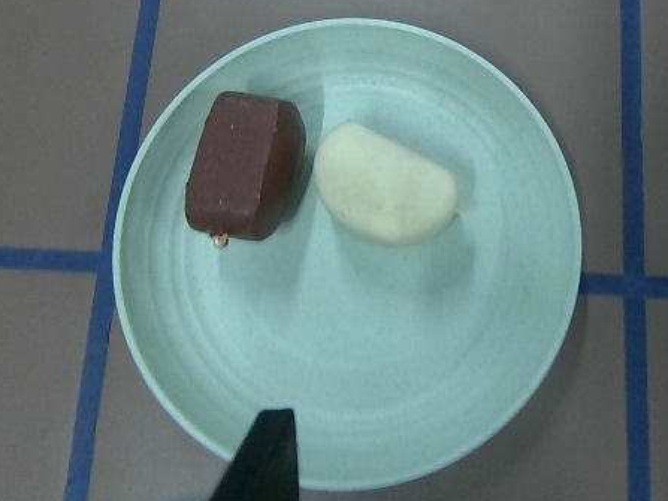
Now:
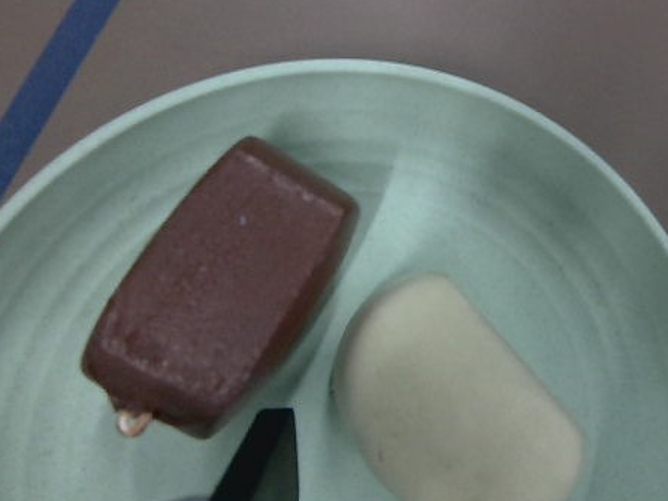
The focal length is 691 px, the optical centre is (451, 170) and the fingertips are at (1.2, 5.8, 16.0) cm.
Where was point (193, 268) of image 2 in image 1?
[218, 158]
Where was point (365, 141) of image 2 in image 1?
[301, 77]
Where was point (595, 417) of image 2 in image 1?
[495, 178]
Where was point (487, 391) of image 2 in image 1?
[387, 164]
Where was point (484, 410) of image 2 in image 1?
[388, 174]
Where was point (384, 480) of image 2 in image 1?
[351, 227]
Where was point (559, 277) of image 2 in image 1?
[442, 108]
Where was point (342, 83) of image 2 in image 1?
[268, 49]
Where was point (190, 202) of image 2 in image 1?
[206, 129]
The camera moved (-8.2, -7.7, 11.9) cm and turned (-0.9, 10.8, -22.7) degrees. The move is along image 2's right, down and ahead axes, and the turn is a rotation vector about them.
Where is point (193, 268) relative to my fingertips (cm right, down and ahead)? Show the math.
Match in image 1: (218, 158)
Lens distortion: small
Corrected for the turn = (218, 158) rotated by (0.9, -10.8, 22.7) degrees = (92, 22)
Parallax in y = 22 - 268 = -246 px
Pixels from centre = 22 - 170 = -148 px
Depth = (focal length × move down - pixels from centre × move ahead) / parallax = (691 × (-7.7) - (-148) × 11.9) / (-246) = (-5320.7 - (-1761.2)) / (-246) = -3559.5 / (-246) = 14.5 cm
Right of the camera = (x - centre x) × depth / focal length = (193 - 451) × 14.5 / 691 = -5.4 cm
Down from the camera = (y - centre y) × depth / focal length = (268 - 170) × 14.5 / 691 = 2.1 cm
Offset = (right, down, depth) - fingertips = (-5.4, 2.1, 14.5) - (1.2, 5.8, 16.0) = (-6.6, -3.7, -1.5) cm
Between the fingers? no
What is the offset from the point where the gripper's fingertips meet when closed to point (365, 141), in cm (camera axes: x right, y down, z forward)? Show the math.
Match in image 1: (301, 77)
Lens distortion: small
Corrected for the turn = (301, 77) rotated by (0.9, -10.8, 22.7) degrees = (214, -19)
Parallax in y = -19 - 141 = -160 px
Pixels from centre = -19 - 170 = -189 px
Depth = (focal length × move down - pixels from centre × move ahead) / parallax = (691 × (-7.7) - (-189) × 11.9) / (-160) = (-5320.7 - (-2249.1)) / (-160) = -3071.6 / (-160) = 19.2 cm
Right of the camera = (x - centre x) × depth / focal length = (365 - 451) × 19.2 / 691 = -2.4 cm
Down from the camera = (y - centre y) × depth / focal length = (141 - 170) × 19.2 / 691 = -0.8 cm
Offset = (right, down, depth) - fingertips = (-2.4, -0.8, 19.2) - (1.2, 5.8, 16.0) = (-3.6, -6.6, 3.2) cm
Between the fingers? no
